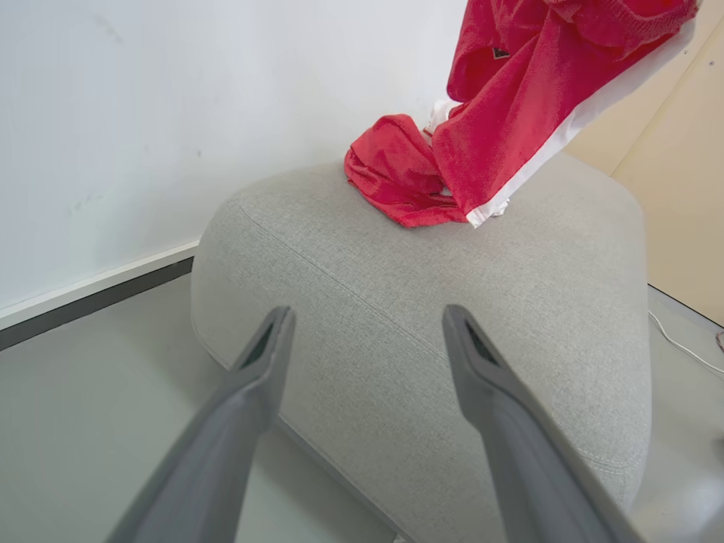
- How far away from the viewer does the spot at pixel (124, 358) sit? (Unit: inches) Reply in plain English.
- 22.9 inches, roughly.
- Check: the spot at pixel (671, 177) nearer than 70 inches to camera?
- Yes
- How far from the camera would you say the spot at pixel (533, 257) is? (Unit: inches) Reply in plain English.
- Maybe 18.3 inches.
- Please tell me the depth of the spot at pixel (616, 470) as seen from the camera. (Unit: inches) Reply in plain English.
- 12.5 inches from the camera.
- For the spot at pixel (69, 261) and the spot at pixel (703, 217), whose distance to the camera is larger? Reply in plain English.
- That's the spot at pixel (703, 217).
